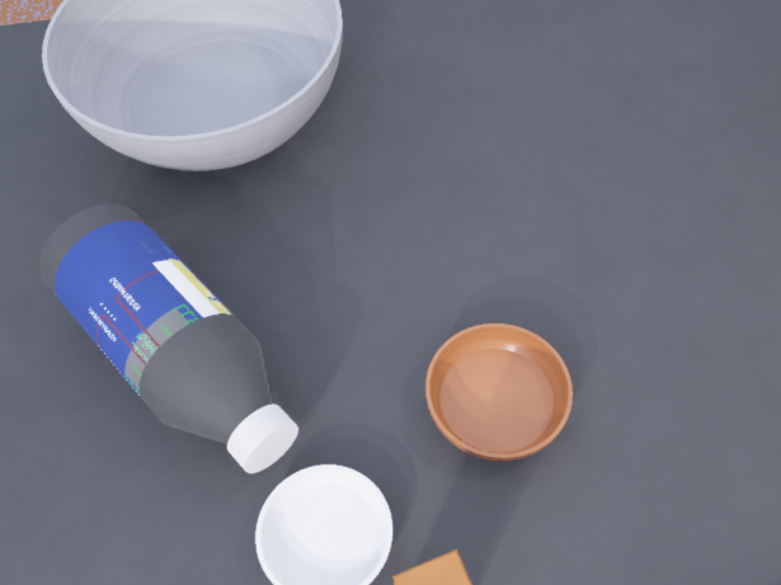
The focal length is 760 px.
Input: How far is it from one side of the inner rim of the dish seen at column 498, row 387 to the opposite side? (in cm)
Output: 6.7
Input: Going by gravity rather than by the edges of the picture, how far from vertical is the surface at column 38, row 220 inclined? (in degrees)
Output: 90
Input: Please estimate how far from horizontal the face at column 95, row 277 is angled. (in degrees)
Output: 21
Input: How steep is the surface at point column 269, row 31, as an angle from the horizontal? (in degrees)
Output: 49
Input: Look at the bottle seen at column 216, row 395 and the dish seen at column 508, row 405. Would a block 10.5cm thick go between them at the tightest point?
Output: no
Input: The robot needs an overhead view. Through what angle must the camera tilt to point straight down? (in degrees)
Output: 31
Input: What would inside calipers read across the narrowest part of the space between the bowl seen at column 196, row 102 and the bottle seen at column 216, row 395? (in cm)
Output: 3.1
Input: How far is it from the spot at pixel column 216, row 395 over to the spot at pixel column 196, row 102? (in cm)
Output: 23.0
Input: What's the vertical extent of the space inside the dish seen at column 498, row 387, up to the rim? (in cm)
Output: 1.4
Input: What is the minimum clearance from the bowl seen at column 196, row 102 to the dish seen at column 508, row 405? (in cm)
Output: 14.9
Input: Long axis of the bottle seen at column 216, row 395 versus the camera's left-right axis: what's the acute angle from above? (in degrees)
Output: 47
